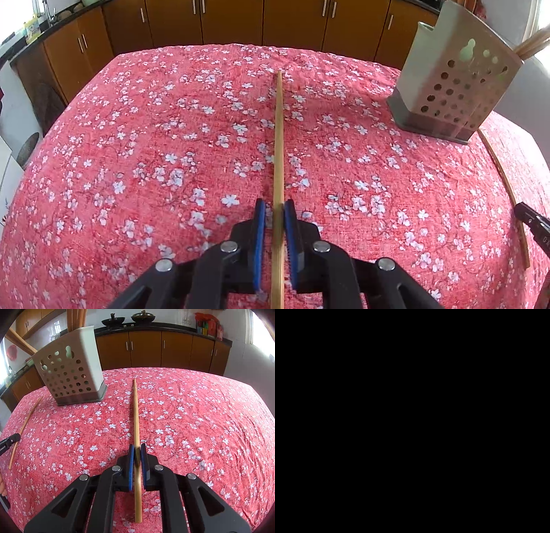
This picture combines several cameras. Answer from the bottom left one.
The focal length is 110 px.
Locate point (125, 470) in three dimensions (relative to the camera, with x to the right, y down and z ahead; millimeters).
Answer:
(-9, 38, 76)

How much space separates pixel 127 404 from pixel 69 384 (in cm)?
11.9

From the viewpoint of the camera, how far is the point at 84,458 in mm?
122

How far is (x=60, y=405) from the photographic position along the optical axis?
0.198 metres

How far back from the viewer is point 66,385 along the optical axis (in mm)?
162

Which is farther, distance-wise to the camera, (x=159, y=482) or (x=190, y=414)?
(x=190, y=414)

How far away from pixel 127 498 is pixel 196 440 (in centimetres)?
11.6

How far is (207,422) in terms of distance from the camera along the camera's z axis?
0.151m

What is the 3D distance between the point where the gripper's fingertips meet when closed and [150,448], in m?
0.016

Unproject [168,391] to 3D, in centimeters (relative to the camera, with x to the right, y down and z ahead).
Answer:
(6.5, -6.0, 20.5)

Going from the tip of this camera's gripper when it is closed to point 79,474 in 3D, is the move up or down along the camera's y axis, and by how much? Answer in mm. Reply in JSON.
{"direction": "down", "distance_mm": 30}

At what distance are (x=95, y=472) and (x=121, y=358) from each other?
4.217ft

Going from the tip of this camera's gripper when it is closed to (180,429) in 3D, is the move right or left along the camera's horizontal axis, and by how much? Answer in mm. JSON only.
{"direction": "right", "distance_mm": 61}

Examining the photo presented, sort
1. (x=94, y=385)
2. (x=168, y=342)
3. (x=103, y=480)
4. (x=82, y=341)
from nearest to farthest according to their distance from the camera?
(x=103, y=480), (x=82, y=341), (x=94, y=385), (x=168, y=342)

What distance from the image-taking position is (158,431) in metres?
0.145

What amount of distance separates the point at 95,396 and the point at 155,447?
142 millimetres

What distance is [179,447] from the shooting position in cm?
12.6

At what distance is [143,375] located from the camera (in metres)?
0.255

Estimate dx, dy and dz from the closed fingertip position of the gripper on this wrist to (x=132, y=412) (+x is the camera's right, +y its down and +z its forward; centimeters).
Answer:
(-0.9, -5.1, 4.2)

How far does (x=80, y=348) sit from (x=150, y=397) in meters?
0.148

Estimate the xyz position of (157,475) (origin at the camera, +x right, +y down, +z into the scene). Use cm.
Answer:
(1.5, 4.0, 6.9)

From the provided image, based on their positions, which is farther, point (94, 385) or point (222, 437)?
point (94, 385)

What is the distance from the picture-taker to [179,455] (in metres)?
0.120

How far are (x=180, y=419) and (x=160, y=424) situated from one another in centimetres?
3.4

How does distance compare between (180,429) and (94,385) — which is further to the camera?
(94,385)

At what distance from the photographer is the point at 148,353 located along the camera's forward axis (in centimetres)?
107.2

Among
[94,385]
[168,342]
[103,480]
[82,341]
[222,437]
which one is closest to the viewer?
[103,480]
